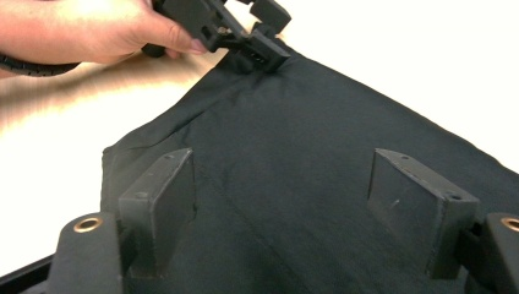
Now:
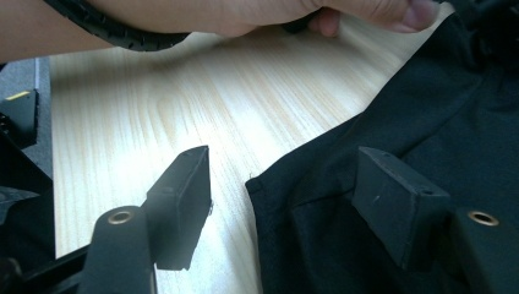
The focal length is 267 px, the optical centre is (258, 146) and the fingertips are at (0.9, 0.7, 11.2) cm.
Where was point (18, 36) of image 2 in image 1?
out of view
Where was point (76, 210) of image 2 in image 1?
out of view
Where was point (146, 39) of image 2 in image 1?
[41, 69]
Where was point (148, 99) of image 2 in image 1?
[52, 109]
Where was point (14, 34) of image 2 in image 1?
out of view
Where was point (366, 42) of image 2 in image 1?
[200, 60]
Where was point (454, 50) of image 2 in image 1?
[233, 63]
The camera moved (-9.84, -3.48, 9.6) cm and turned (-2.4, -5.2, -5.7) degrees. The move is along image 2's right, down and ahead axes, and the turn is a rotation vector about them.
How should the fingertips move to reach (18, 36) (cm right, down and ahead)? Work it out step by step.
Same point in image 1: out of view, so can't triangulate
Depth ~ 14.5 cm
Right of the camera = (x - centre x) * depth / focal length = (18 - 258) * 14.5 / 267 = -13.0 cm
Down from the camera = (y - centre y) * depth / focal length = (36 - 146) * 14.5 / 267 = -6.0 cm
From the fingertips = (right, down, depth) - fingertips = (-13.0, -6.0, 14.5) - (0.9, 0.7, 11.2) = (-13.9, -6.7, 3.3) cm
Between the fingers? no
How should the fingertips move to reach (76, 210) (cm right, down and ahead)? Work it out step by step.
Same point in image 1: out of view, so can't triangulate
Depth ~ 13.5 cm
Right of the camera = (x - centre x) * depth / focal length = (76 - 258) * 13.5 / 267 = -9.2 cm
Down from the camera = (y - centre y) * depth / focal length = (210 - 146) * 13.5 / 267 = 3.2 cm
From the fingertips = (right, down, depth) - fingertips = (-9.2, 3.2, 13.5) - (0.9, 0.7, 11.2) = (-10.1, 2.5, 2.3) cm
Between the fingers? no
